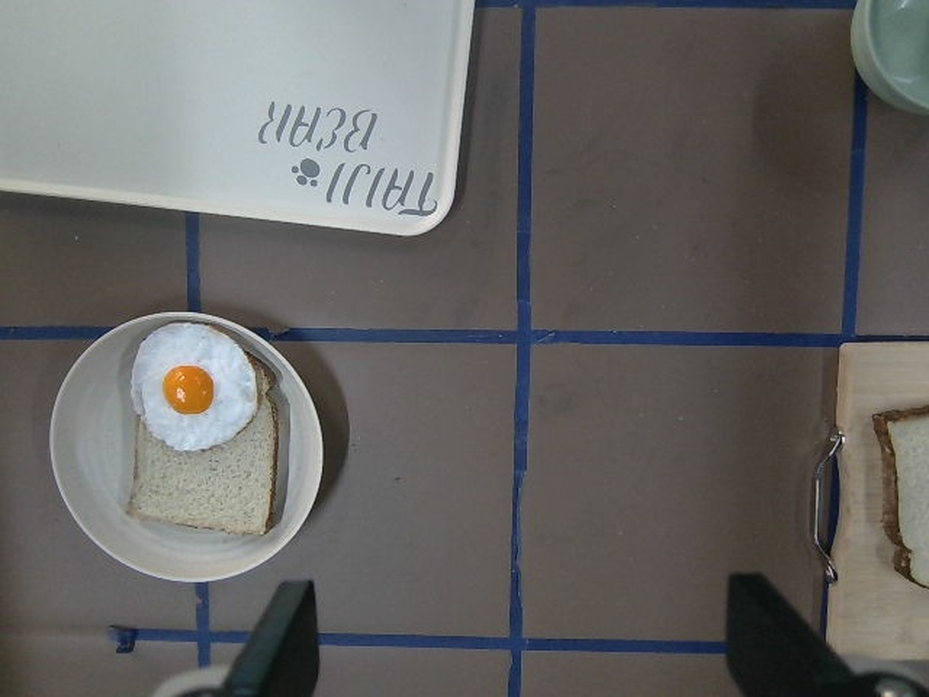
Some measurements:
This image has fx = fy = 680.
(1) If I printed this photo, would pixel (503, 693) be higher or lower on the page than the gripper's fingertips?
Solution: Lower.
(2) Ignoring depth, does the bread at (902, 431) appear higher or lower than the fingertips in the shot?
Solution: Higher.
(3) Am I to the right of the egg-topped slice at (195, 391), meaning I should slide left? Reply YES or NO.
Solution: YES.
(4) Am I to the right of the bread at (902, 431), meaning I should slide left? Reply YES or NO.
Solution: NO.
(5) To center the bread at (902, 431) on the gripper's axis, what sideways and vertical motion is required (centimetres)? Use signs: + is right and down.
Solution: 29.0, 3.5
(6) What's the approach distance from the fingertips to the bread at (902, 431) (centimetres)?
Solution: 30.9
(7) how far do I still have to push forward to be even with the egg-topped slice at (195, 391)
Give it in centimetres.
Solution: 31.7
